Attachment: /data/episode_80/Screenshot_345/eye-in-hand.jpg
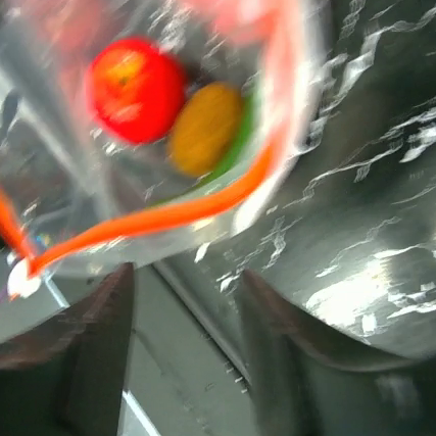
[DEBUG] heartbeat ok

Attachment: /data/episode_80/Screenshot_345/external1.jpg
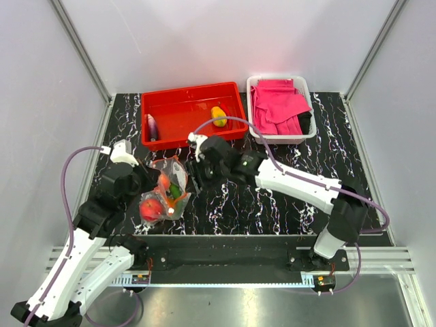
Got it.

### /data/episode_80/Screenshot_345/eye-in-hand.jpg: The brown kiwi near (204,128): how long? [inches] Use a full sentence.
The overall length of the brown kiwi near (204,128) works out to 2.8 inches.

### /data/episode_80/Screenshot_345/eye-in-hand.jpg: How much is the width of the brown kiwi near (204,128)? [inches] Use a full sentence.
The estimated width of the brown kiwi near (204,128) is 1.7 inches.

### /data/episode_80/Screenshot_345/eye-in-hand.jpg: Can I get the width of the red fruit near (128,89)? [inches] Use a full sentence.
In reality, the red fruit near (128,89) is 3.0 inches wide.

